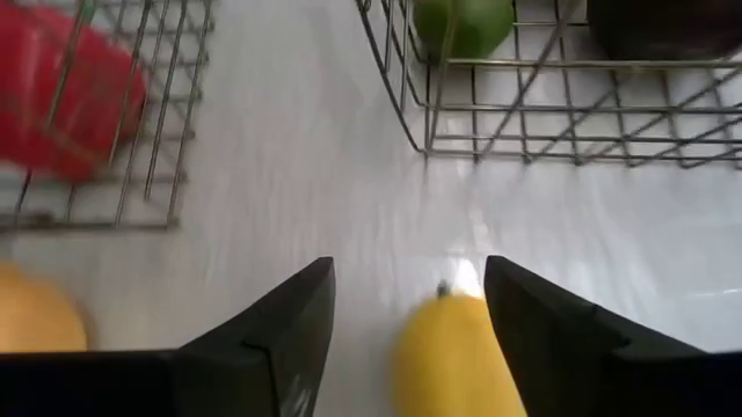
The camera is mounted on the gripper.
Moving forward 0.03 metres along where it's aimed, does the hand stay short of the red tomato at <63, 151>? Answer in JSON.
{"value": true}
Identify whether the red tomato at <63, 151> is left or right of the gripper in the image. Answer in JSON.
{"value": "left"}
